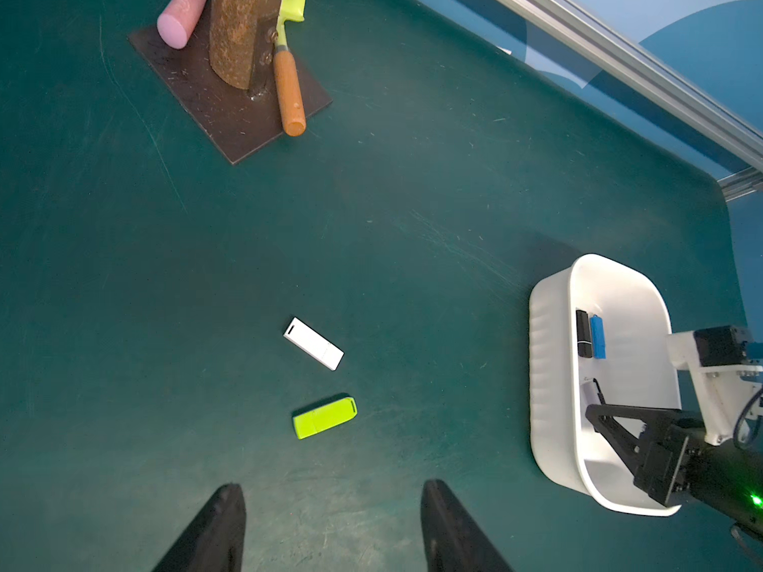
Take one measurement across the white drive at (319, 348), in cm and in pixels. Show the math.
True size ≈ 5.6 cm
Opposite edges: (288, 325), (339, 362)
Size in the image = √((339 - 288)² + (362 - 325)²) = 63 px
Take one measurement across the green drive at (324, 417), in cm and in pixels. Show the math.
True size ≈ 5.7 cm
Opposite edges: (294, 429), (356, 406)
Size in the image = √((356 - 294)² + (429 - 406)²) = 66 px
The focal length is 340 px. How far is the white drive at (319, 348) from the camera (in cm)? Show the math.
Distance = focal length · true size / size in the image = 340 · 5.6 / 63 = 30.2 cm
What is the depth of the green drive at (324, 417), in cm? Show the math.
Distance = focal length · true size / size in the image = 340 · 5.7 / 66 = 29.4 cm
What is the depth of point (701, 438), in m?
0.285
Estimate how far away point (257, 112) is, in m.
0.330
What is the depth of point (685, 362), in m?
0.301
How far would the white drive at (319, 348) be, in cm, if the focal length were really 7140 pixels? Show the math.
Distance = focal length · true size / size in the image = 7140 · 5.6 / 63 = 634.7 cm
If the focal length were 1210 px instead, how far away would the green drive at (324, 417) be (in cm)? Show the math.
Distance = focal length · true size / size in the image = 1210 · 5.7 / 66 = 104.5 cm
